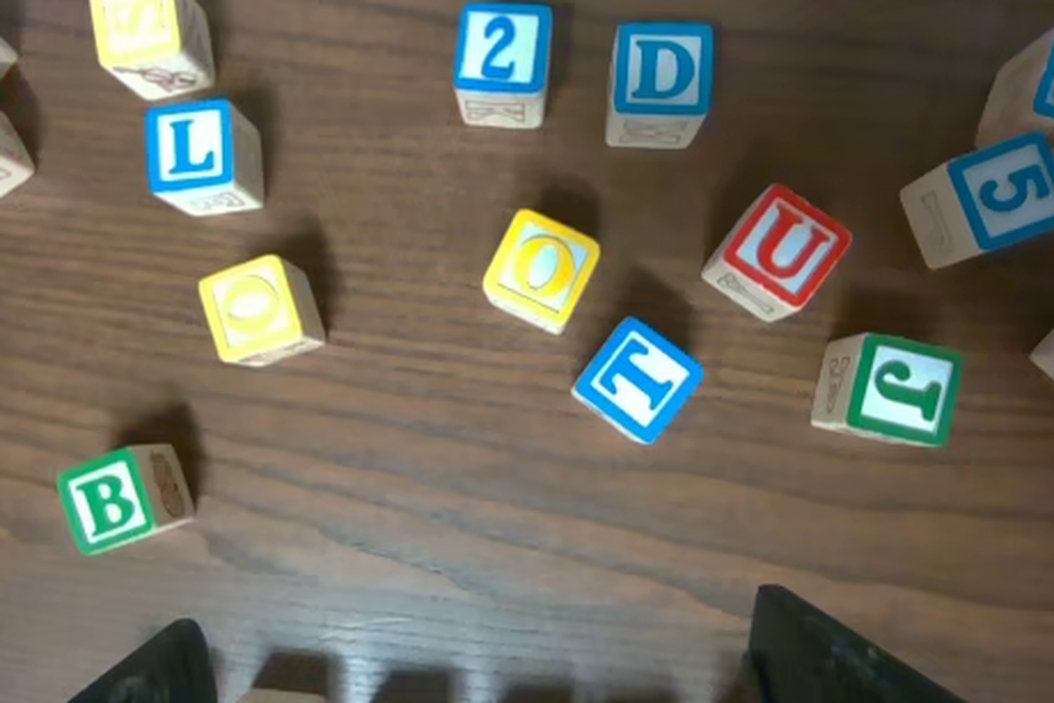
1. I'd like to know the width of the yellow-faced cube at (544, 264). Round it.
3cm
